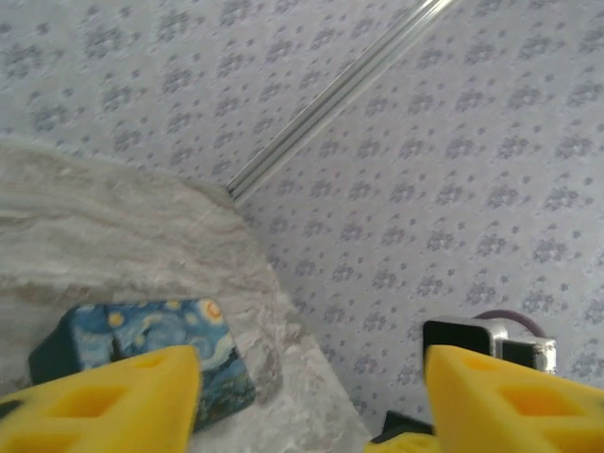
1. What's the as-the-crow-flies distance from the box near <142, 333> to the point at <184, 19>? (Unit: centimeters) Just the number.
39.2
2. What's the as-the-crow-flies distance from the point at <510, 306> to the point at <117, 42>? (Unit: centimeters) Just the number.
70.9
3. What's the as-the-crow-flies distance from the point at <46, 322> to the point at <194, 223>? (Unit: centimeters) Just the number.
31.9
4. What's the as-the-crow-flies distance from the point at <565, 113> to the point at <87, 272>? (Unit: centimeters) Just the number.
74.7
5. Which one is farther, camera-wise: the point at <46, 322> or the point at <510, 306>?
point at <510, 306>
